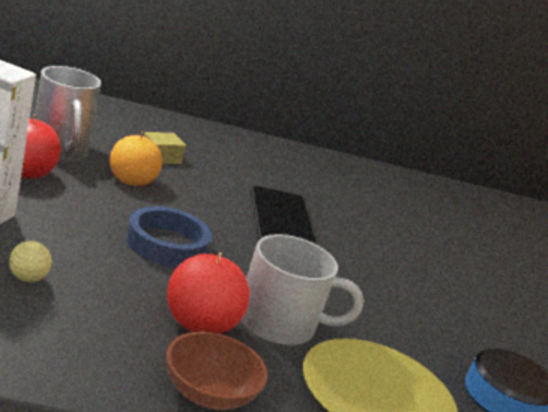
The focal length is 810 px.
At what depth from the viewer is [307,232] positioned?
1031mm

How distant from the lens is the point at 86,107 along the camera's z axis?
101.7 cm

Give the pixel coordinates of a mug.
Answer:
(290, 296)

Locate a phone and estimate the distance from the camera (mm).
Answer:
[281, 214], 1058 mm

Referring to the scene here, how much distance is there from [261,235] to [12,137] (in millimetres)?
324

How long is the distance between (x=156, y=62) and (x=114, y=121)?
13.2 cm

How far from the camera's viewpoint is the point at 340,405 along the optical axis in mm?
727

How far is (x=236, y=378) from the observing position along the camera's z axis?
72.2 cm

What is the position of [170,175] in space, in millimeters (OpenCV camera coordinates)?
(-140, -42, 1090)

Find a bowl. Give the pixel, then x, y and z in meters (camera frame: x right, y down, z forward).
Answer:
(215, 370), at (-0.053, 0.149, 0.727)

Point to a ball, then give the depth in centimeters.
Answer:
(30, 260), 75.2 centimeters

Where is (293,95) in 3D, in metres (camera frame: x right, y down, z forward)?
(0.031, -0.177, 1.314)

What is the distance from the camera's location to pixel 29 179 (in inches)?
37.98

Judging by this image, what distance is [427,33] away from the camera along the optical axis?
128.3 cm

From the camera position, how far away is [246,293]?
766mm

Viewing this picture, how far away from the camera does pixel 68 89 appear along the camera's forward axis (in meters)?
0.994

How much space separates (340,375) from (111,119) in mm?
606
